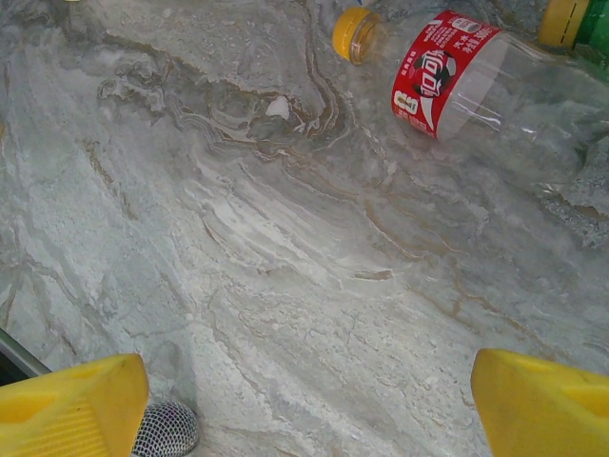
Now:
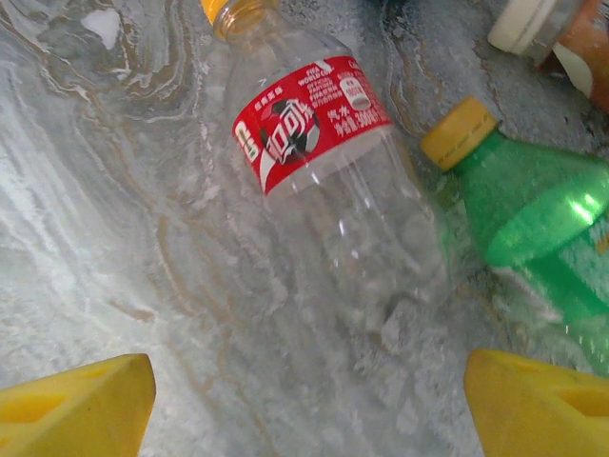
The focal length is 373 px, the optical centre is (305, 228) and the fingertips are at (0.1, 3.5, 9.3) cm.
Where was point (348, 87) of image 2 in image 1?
[459, 24]
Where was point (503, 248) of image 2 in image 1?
out of view
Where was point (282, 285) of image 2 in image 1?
[479, 206]
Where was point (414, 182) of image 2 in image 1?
[547, 54]
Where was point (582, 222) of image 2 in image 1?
out of view
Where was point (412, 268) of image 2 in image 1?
[590, 111]
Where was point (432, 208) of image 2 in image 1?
[575, 60]
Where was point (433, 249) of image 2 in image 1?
[598, 90]
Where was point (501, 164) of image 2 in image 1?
out of view
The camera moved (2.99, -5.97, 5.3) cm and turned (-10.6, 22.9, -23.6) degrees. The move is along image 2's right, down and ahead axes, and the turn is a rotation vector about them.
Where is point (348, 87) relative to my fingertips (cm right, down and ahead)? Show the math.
Match in image 1: (459, 24)
Lens distortion: small
Corrected for the turn = (459, 24) rotated by (10.6, -22.9, 23.6) degrees = (392, 9)
Shift in y = 9 - 87 = -78 px
Pixels from centre = 9 - 228 = -219 px
Depth = (focal length × move down - pixels from centre × move ahead) / shift = (373 × (-5.97) - (-219) × 5.3) / (-78) = (-2226.81 - (-1160.7)) / (-78) = -1066.11 / (-78) = 13.7 cm
Right of the camera = (x - centre x) × depth / focal length = (348 - 305) × 13.7 / 373 = 1.6 cm
Down from the camera = (y - centre y) × depth / focal length = (87 - 228) × 13.7 / 373 = -5.2 cm
Offset = (right, down, depth) - fingertips = (1.6, -5.2, 13.7) - (0.1, 3.5, 9.3) = (1.5, -8.7, 4.4) cm
Between the fingers? no
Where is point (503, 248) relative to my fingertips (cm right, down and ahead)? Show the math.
Match in image 1: out of view, so can't triangulate
Estimated depth ≈ 15.5 cm
Right of the camera = (x - centre x) × depth / focal length = (503 - 305) × 15.5 / 373 = 8.2 cm
Down from the camera = (y - centre y) × depth / focal length = (248 - 228) × 15.5 / 373 = 0.8 cm
Offset = (right, down, depth) - fingertips = (8.2, 0.8, 15.5) - (0.1, 3.5, 9.3) = (8.1, -2.7, 6.2) cm
Between the fingers? no
